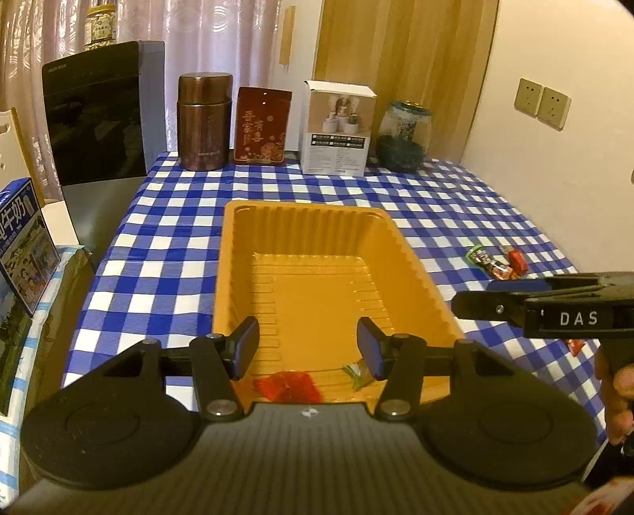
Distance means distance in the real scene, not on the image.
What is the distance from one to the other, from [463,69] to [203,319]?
2.849 feet

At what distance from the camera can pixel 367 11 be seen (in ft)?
1.664

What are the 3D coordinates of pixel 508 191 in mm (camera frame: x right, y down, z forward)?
(548, -163, 662)

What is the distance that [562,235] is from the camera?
1.641ft

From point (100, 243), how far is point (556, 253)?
4.190ft

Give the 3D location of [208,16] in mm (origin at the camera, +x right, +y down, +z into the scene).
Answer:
(-478, -1125, 1021)

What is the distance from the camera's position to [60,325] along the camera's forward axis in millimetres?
576

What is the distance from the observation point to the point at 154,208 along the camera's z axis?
441mm

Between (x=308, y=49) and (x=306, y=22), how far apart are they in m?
0.115

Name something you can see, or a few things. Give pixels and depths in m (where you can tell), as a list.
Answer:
- red-wrapped candy (287, 386): 0.213 m
- orange plastic tray (238, 254)
- green-wrapped candy (358, 374): 0.253 m

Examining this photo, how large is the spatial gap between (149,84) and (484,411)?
2.988ft

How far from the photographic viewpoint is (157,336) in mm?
265

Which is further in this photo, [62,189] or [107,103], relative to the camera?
[62,189]

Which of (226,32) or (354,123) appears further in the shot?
(226,32)

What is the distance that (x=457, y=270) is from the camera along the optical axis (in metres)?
0.413

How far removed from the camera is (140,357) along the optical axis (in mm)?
80

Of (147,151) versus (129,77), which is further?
(147,151)

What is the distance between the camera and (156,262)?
347 mm
